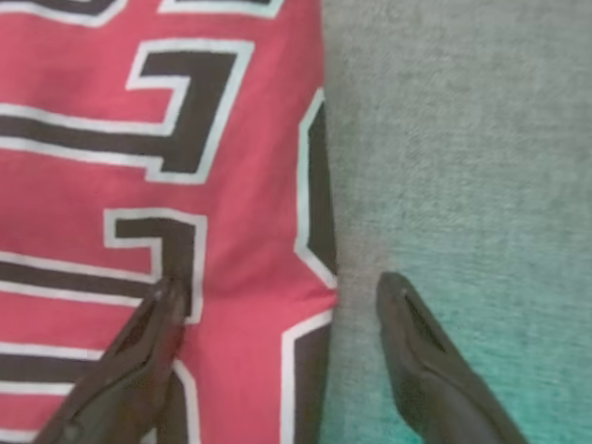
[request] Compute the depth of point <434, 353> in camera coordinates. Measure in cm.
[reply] 8.2 cm
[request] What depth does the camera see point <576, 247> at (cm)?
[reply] 10.3 cm
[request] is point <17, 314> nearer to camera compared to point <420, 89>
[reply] Yes
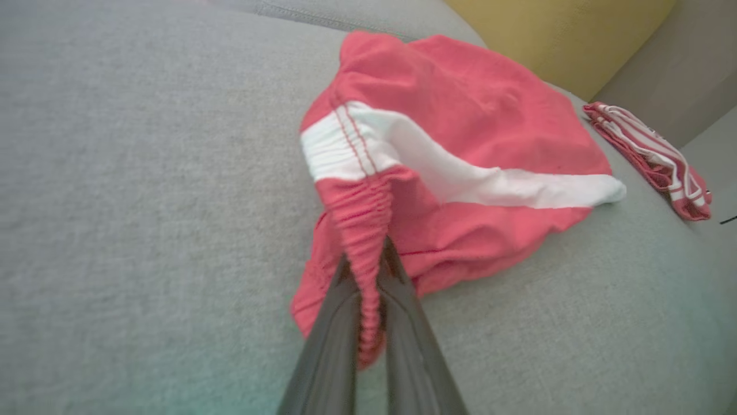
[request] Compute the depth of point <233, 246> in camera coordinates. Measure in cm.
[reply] 11.4 cm
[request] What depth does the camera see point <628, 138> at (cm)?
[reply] 34.5 cm
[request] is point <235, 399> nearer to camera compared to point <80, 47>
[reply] Yes
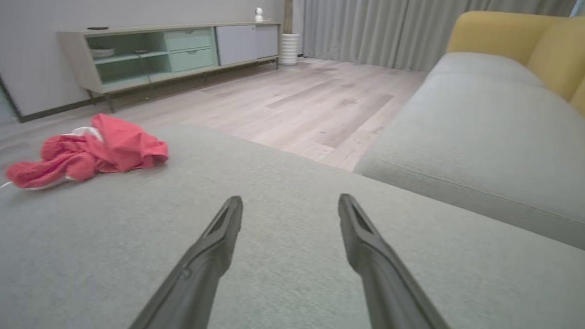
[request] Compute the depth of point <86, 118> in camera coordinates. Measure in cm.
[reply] 156.9 cm
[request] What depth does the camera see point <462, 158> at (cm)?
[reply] 46.0 cm
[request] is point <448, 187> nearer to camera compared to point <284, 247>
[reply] No
